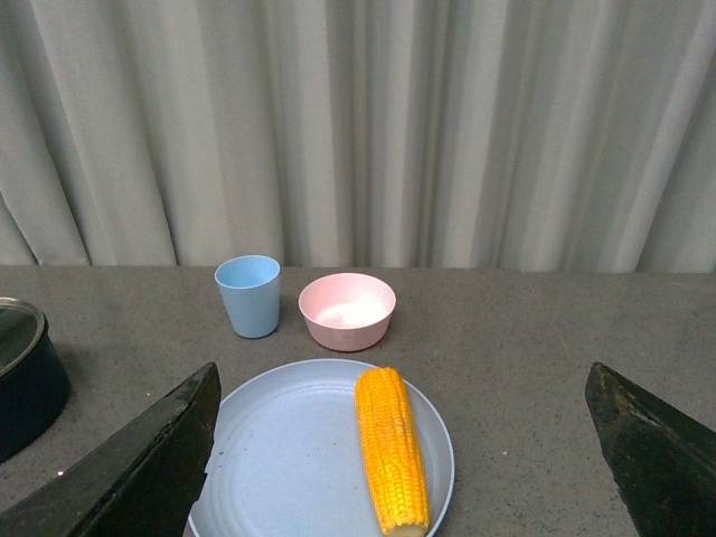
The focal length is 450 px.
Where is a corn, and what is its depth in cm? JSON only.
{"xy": [386, 425], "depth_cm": 37.0}
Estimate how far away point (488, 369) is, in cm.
49.7
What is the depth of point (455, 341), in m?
0.541
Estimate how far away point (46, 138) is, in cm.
63.1
